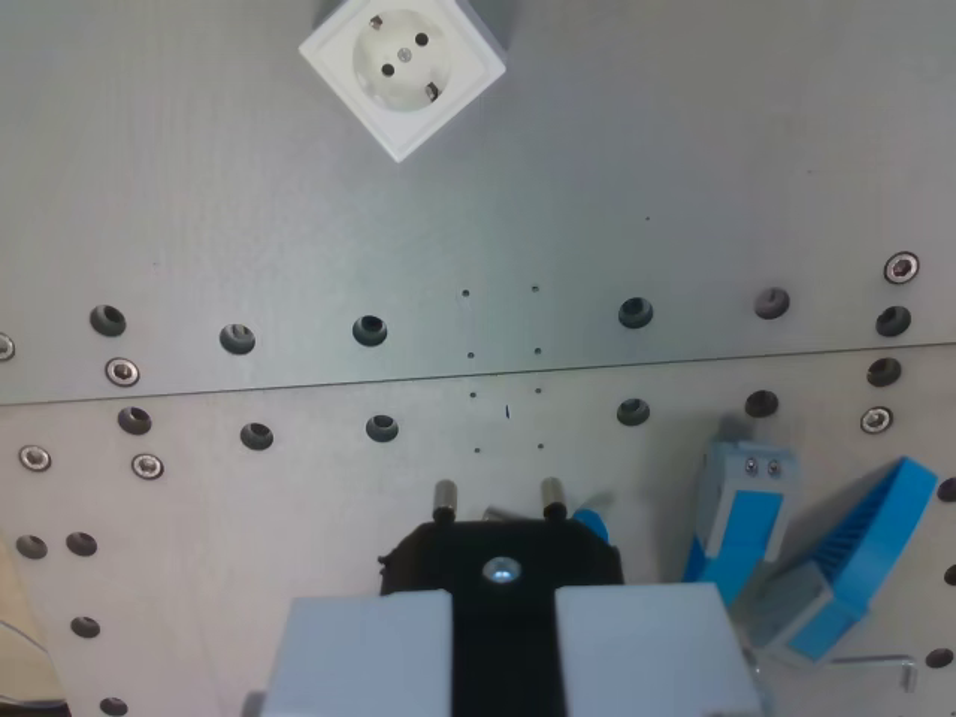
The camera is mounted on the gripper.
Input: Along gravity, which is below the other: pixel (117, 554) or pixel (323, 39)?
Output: Pixel (117, 554).
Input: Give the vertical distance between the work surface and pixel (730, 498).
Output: 43 millimetres.
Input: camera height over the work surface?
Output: 431 millimetres.
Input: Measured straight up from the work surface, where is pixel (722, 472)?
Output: 35 millimetres.
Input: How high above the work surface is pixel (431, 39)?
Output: 39 millimetres.
